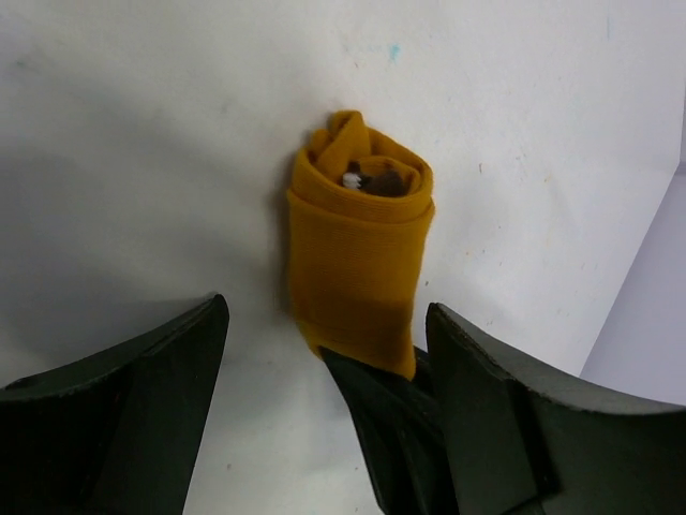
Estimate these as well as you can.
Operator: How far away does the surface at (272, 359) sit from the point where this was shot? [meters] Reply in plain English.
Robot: The distance between the lens and the surface at (272, 359) is 0.180m.
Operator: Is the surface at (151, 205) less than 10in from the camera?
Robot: yes
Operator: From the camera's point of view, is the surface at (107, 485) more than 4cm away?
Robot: yes
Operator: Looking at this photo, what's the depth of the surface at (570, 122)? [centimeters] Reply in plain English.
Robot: The estimated depth of the surface at (570, 122) from the camera is 32.2cm.
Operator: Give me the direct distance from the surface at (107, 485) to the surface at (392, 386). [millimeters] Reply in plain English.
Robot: Taking depth into account, the surface at (107, 485) and the surface at (392, 386) are 106mm apart.
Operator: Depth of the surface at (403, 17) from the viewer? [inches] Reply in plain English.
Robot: The surface at (403, 17) appears at a camera distance of 6.6in.
